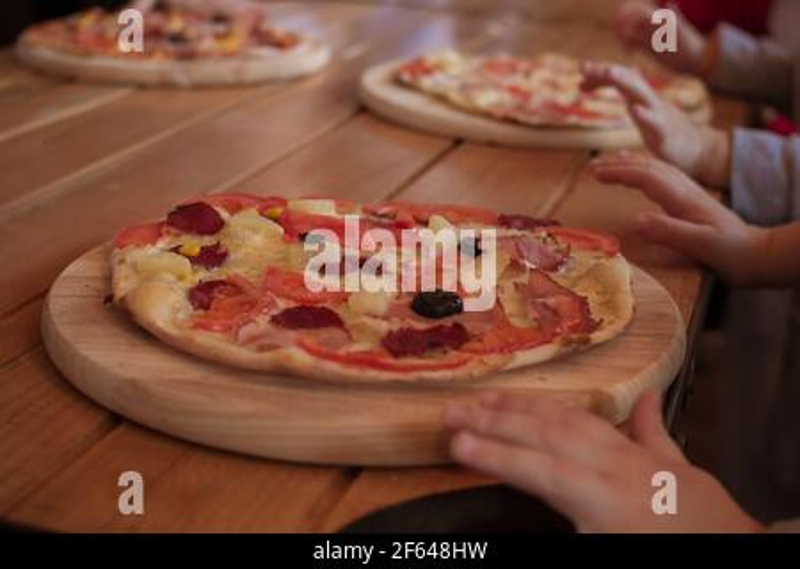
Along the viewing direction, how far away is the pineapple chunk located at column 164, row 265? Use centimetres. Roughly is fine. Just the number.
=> 84
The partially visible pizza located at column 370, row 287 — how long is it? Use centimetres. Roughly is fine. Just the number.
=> 25
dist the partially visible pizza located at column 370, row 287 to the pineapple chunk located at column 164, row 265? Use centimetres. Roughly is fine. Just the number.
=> 10
